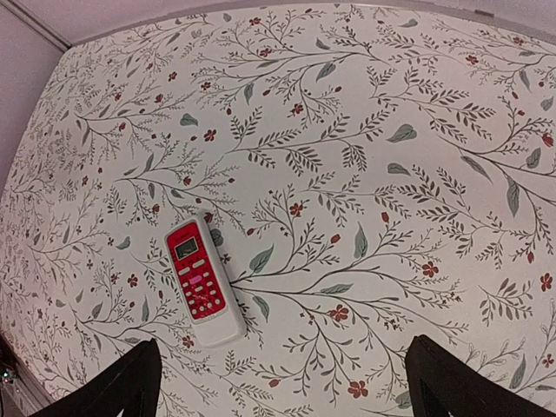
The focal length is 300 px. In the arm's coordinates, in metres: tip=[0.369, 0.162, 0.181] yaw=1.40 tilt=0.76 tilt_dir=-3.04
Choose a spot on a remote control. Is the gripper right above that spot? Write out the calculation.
Remote control: at (217, 319)
Where the gripper would land: (330, 318)
Offset right in the picture: about -0.105 m
Offset up in the picture: about -0.001 m
Picture right, in the arm's axes = (cos(yaw), sin(yaw)) = (cos(1.40), sin(1.40)) = (0.170, 0.985)
Picture up, in the arm's axes = (-sin(yaw), cos(yaw)) = (-0.985, 0.170)
Move = offset right * picture right + offset up * picture up = -0.105 * (0.170, 0.985) + (-0.001) * (-0.985, 0.170) = (-0.017, -0.104) m
New position = tip + move = (0.369, 0.162) + (-0.017, -0.104) = (0.352, 0.058) m
Distance to move = sqrt((-0.017)^2 + (-0.104)^2) = 0.105 m
Lined up (within 0.02 m)? 0.105 >= 0.02, so no
